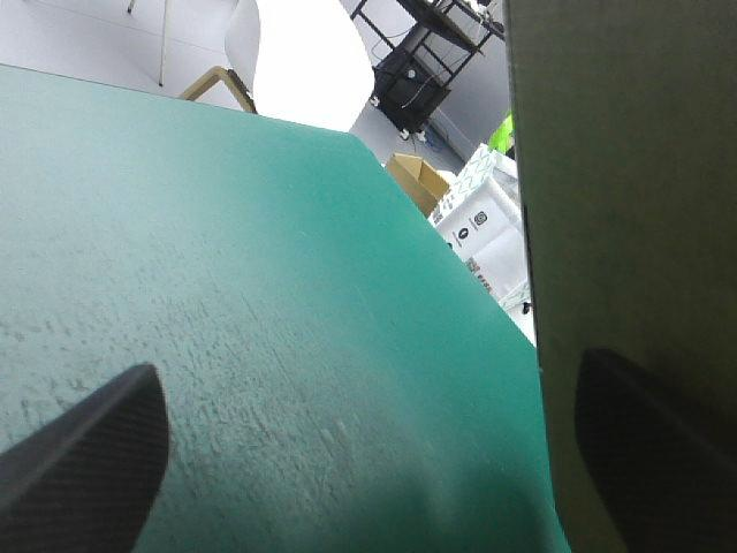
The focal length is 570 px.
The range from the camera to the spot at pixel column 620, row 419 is 10.2 centimeters.
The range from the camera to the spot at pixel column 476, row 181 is 104.8 centimeters.
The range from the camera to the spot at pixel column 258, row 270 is 51.3 centimeters.
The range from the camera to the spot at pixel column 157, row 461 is 11.6 centimeters.
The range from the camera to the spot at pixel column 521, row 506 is 51.8 centimeters.
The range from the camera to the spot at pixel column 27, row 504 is 7.4 centimeters.
